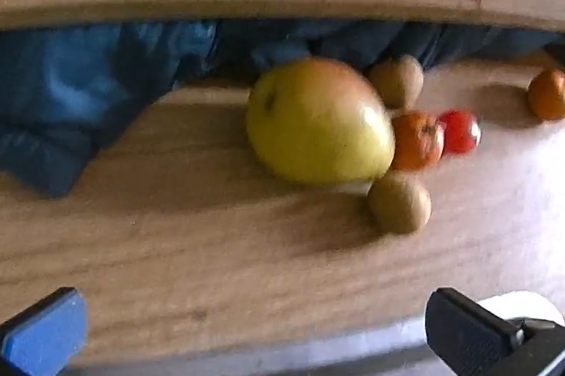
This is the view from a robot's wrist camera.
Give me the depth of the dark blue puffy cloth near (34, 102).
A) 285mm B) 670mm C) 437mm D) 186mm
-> D) 186mm
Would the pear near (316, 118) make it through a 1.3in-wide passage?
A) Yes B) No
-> B) No
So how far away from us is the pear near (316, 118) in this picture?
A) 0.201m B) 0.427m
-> A) 0.201m
